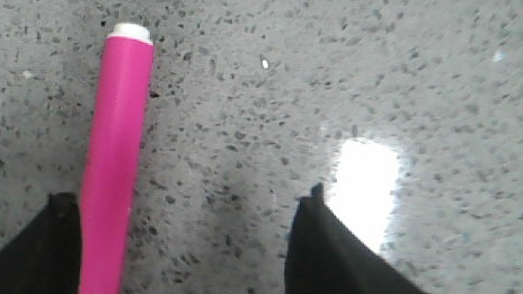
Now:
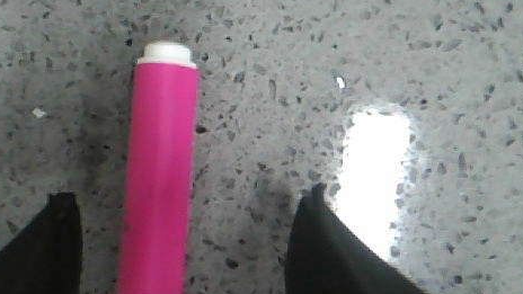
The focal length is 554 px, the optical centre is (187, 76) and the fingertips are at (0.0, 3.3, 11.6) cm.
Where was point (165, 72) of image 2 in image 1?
[127, 45]
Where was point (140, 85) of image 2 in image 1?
[107, 54]
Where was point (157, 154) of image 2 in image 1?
[115, 111]
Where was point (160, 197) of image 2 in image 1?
[115, 140]
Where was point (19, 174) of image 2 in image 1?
[8, 121]
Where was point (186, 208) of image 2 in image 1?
[137, 157]
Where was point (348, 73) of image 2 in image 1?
[272, 58]
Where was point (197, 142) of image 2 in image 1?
[151, 104]
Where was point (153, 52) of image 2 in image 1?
[120, 29]
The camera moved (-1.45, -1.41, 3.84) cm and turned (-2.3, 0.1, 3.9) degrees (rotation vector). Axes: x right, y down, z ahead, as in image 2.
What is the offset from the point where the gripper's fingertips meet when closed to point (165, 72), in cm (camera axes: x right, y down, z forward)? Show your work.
Match in image 1: (127, 45)
Lens distortion: small
Corrected for the turn = (127, 45) rotated by (2.3, -0.1, -3.9) degrees = (123, 27)
Disparity in y = 27 - 72 = -45 px
Pixels from centre = 27 - 76 = -49 px
Depth = (focal length * move down - pixels from centre * move ahead) / disparity = (554 * (-1.41) - (-49) * 3.84) / (-45) = (-781.14 - (-188.16)) / (-45) = -592.98 / (-45) = 13.2 cm
Right of the camera = (x - centre x) * depth / focal length = (165 - 187) * 13.2 / 554 = -0.5 cm
Down from the camera = (y - centre y) * depth / focal length = (72 - 76) * 13.2 / 554 = -0.1 cm
From the fingertips = (right, down, depth) - fingertips = (-0.5, -0.1, 13.2) - (0.0, 3.3, 11.6) = (-0.5, -3.4, 1.6) cm
Between the fingers? no
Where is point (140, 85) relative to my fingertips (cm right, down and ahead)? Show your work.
Match in image 1: (107, 54)
Lens distortion: small
Corrected for the turn = (107, 54) rotated by (2.3, -0.1, -3.9) degrees = (104, 37)
Disparity in y = 37 - 85 = -48 px
Pixels from centre = 37 - 76 = -39 px
Depth = (focal length * move down - pixels from centre * move ahead) / disparity = (554 * (-1.41) - (-39) * 3.84) / (-48) = (-781.14 - (-149.76)) / (-48) = -631.38 / (-48) = 13.2 cm
Right of the camera = (x - centre x) * depth / focal length = (140 - 187) * 13.2 / 554 = -1.1 cm
Down from the camera = (y - centre y) * depth / focal length = (85 - 76) * 13.2 / 554 = 0.2 cm
From the fingertips = (right, down, depth) - fingertips = (-1.1, 0.2, 13.2) - (0.0, 3.3, 11.6) = (-1.1, -3.1, 1.6) cm
Between the fingers? no
